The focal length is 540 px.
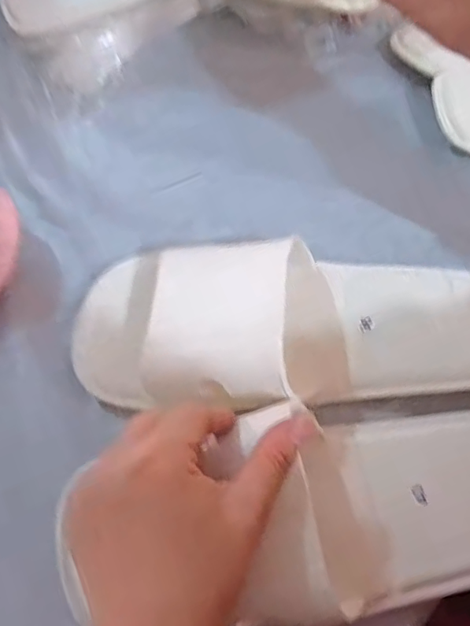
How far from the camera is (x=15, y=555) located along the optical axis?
12.65 inches

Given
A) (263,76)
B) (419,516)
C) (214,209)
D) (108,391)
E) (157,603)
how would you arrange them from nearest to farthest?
1. (157,603)
2. (419,516)
3. (108,391)
4. (214,209)
5. (263,76)

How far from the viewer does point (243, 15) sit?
0.48 m

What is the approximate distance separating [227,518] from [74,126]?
333 mm

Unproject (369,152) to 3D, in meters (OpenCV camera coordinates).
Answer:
(0.115, -0.137, 0.448)

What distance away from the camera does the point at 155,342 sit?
31.8 cm

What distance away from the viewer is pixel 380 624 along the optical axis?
292 mm

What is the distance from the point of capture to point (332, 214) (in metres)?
0.40

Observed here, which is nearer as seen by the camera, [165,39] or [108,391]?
[108,391]

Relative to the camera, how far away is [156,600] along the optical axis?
217mm

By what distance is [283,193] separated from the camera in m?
0.41

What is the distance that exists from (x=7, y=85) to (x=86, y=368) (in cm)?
26.5

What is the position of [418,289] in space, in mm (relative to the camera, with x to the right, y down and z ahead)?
(125, -16, 357)

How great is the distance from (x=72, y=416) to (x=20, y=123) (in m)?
0.24

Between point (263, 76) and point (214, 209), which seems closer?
point (214, 209)

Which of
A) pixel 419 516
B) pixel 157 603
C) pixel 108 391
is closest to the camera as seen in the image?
pixel 157 603

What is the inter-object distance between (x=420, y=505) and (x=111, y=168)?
321mm

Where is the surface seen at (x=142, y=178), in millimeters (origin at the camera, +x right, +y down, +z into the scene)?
(-70, -104, 416)

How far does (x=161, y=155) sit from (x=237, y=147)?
6.0cm

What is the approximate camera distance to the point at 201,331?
32.4 cm

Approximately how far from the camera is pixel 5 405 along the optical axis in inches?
13.61

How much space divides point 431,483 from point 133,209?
277 millimetres
